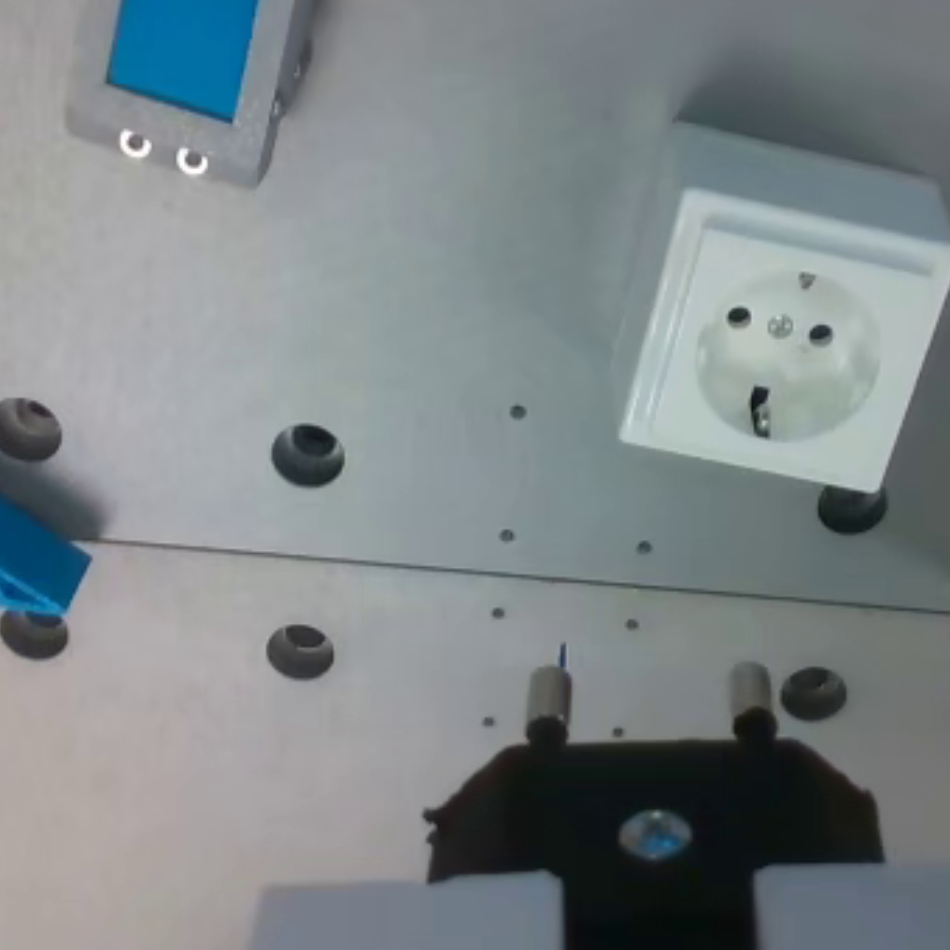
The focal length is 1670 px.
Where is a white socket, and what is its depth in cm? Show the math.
Pixel: (794, 276)
Edges: (752, 465), (822, 159)
Size in pixels = √((822 − 752)² + (465 − 159)²) = 314 px
Physical size ≈ 7.2 cm
Depth = focal length × physical size ÷ size in pixels = 1670 × 7.2 ÷ 314 = 38.3 cm
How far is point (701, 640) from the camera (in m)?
0.454
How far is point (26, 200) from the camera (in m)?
0.394
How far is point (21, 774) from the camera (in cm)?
46.9
